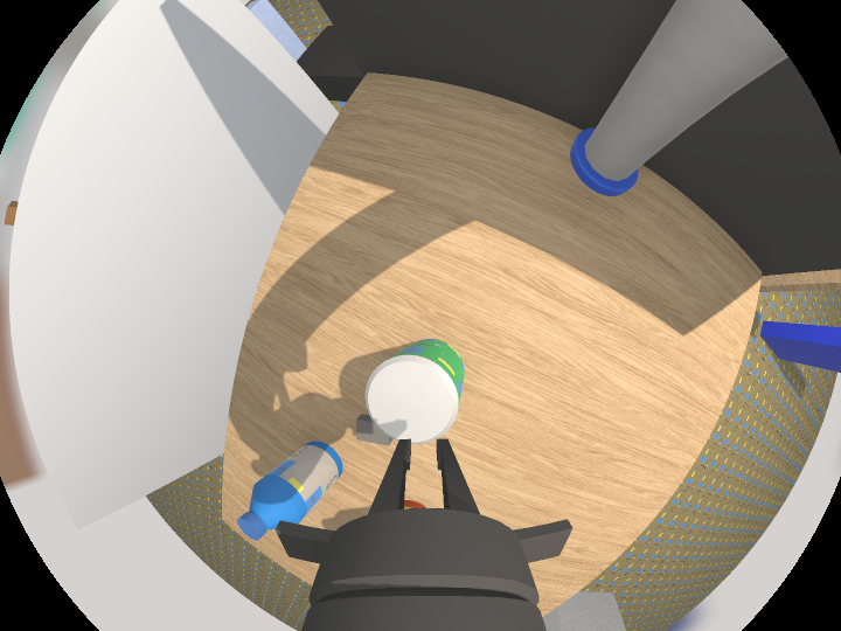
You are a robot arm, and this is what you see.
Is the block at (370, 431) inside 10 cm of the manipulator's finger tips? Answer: No
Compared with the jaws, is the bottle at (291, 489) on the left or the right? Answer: Left
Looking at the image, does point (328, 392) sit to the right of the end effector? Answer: No
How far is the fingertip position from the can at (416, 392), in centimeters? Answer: 5.5 cm
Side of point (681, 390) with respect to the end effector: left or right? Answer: Right
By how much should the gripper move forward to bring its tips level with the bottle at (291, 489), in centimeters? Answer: 7.3 cm
